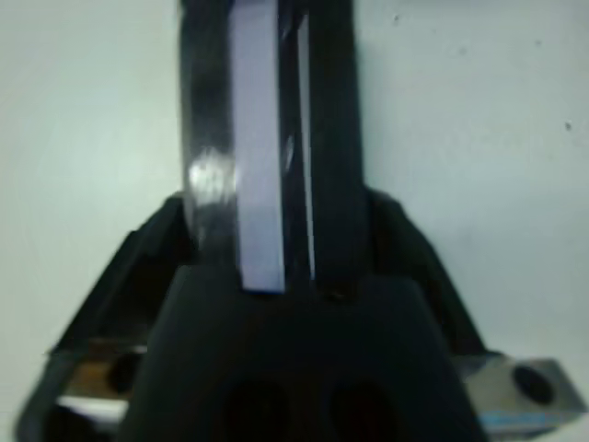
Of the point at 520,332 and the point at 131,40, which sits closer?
the point at 131,40

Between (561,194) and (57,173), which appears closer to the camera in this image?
(57,173)

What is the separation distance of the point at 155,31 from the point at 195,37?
0.039 m

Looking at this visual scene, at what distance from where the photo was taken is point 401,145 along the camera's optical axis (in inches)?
4.45

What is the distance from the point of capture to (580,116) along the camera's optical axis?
0.123 metres

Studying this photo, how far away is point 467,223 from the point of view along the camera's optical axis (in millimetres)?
117

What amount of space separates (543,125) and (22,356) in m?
0.241

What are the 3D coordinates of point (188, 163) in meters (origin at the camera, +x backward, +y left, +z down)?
(-0.079, 0.027, -0.017)

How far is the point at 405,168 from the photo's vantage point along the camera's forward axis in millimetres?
114

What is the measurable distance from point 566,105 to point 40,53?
8.91 inches

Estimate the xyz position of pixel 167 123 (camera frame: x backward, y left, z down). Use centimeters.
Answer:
(-10.4, 4.4, -3.8)

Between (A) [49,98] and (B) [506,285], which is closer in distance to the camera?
(A) [49,98]

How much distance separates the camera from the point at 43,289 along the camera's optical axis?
0.334ft

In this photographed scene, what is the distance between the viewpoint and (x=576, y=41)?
0.398 feet

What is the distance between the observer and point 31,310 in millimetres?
102

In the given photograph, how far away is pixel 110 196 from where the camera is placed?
0.103 m

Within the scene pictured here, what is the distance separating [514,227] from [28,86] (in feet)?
0.681

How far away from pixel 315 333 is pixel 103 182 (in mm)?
98

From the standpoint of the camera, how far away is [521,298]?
12.1 cm

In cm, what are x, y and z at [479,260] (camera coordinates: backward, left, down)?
(-11.8, -8.7, 1.6)

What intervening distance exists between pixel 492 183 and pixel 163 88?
0.143 m
